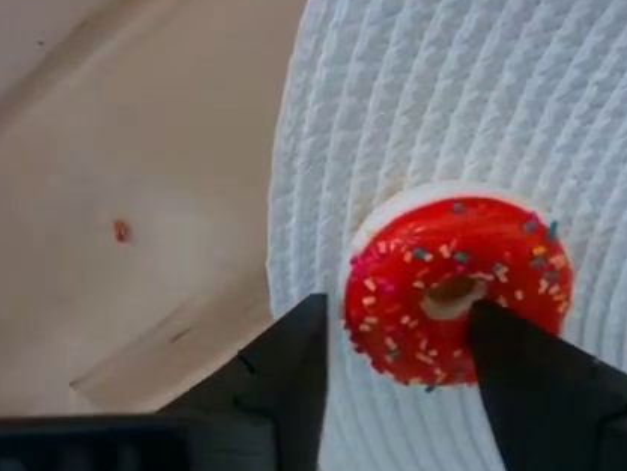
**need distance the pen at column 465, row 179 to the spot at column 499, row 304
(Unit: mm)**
not found

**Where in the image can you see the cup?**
not in frame

